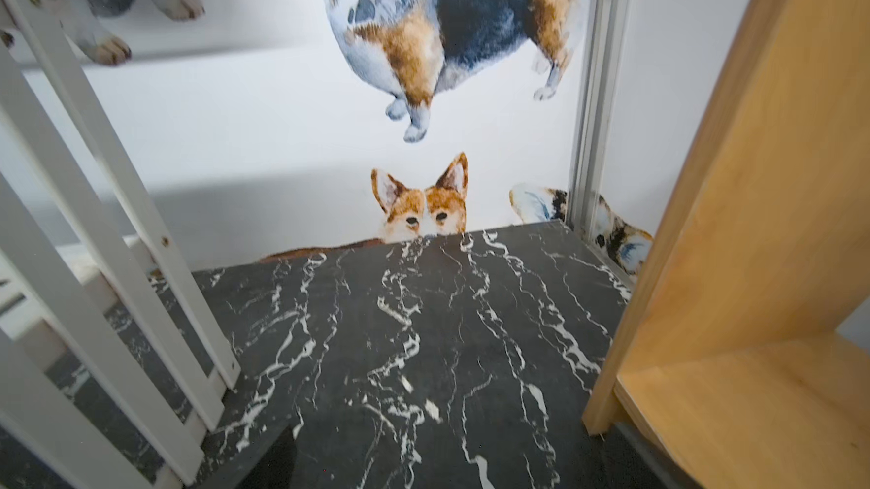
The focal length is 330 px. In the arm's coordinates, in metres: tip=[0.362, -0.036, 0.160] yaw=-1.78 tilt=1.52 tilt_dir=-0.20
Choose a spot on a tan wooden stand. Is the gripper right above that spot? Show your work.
Tan wooden stand: at (786, 210)
Where the gripper would land: below the image
Offset right in the image ≈ 0.139 m
Offset up in the image ≈ 0.070 m
Image right, in the arm's axes = (cos(yaw), sin(yaw)) = (cos(-1.78), sin(-1.78)) = (-0.208, -0.978)
Image up, in the arm's axes = (-sin(yaw), cos(yaw)) = (0.978, -0.208)
Move = offset right × image right + offset up × image up = 0.139 × (-0.208, -0.978) + 0.070 × (0.978, -0.208) = (0.040, -0.151) m
Goal = tip + move = (0.362, -0.036) + (0.040, -0.151) = (0.402, -0.187) m
Length of the move = √(0.040² + (-0.151)²) = 0.156 m
Lined up (within 0.02 m)? 0.156 ≥ 0.02, so no
